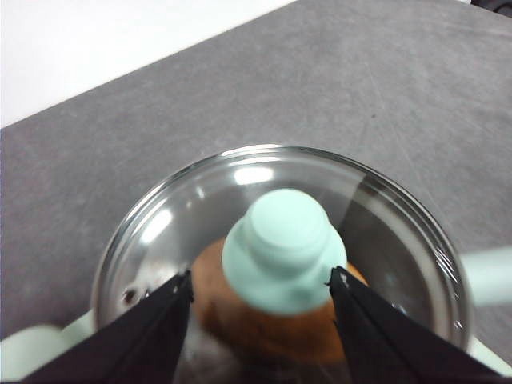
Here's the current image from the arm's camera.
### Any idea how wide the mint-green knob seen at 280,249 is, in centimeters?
roughly 4.5 cm

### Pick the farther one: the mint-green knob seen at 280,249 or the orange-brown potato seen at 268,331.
the orange-brown potato

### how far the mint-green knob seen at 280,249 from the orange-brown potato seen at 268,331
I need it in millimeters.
roughly 42 mm

